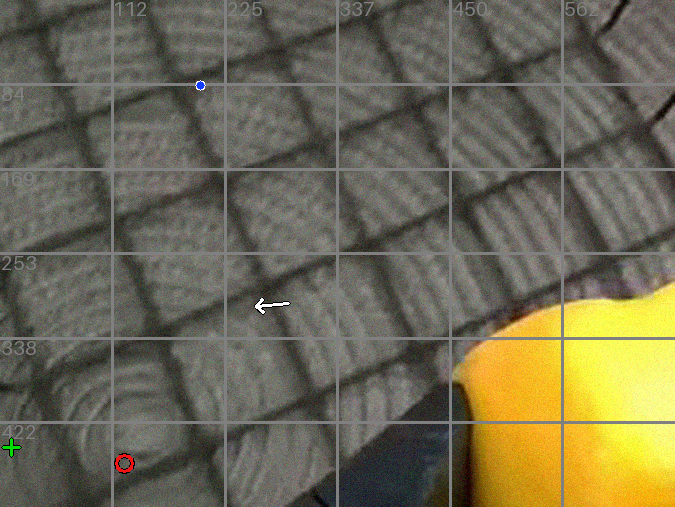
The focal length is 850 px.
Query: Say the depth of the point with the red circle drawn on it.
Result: About 7.8 inches.
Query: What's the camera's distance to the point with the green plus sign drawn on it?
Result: 8.0 inches or so.
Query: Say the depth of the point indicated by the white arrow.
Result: I'd say 8.2 inches.
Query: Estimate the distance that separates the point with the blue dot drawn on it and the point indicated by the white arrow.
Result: About 2.3 inches apart.
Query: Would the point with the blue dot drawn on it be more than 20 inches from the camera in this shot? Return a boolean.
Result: False
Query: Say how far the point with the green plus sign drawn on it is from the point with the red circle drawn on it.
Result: roughly 0.9 inches
